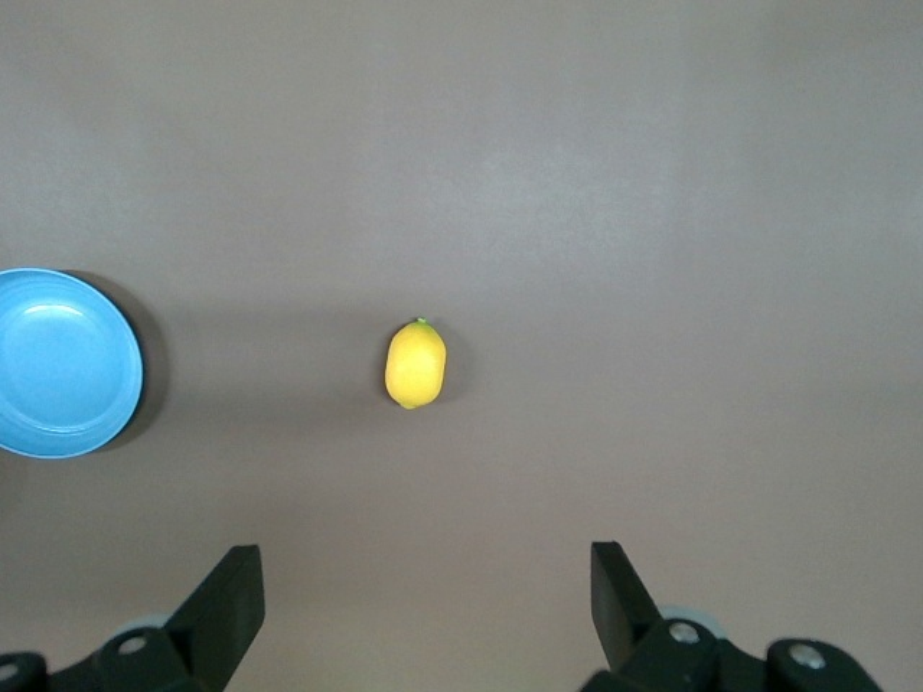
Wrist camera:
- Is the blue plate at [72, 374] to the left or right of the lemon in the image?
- left
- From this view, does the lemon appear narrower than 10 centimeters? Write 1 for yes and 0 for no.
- 1
